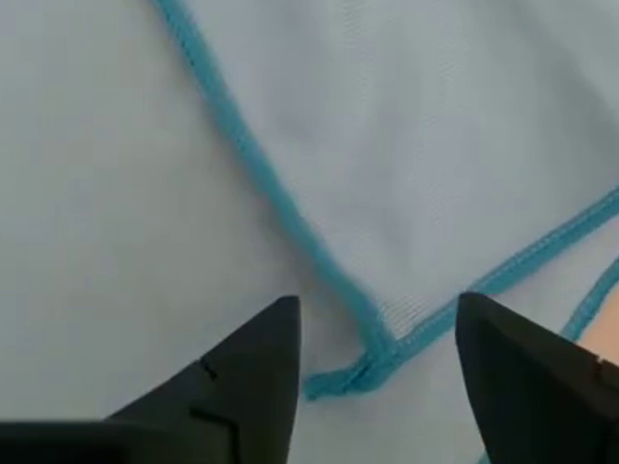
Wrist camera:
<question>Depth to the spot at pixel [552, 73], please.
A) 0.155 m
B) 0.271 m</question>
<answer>A</answer>
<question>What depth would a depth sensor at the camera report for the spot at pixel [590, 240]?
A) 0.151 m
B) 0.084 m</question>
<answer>A</answer>
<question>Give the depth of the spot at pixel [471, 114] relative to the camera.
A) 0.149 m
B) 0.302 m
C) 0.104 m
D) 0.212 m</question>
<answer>A</answer>
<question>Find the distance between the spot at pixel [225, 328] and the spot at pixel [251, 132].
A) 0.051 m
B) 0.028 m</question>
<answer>A</answer>
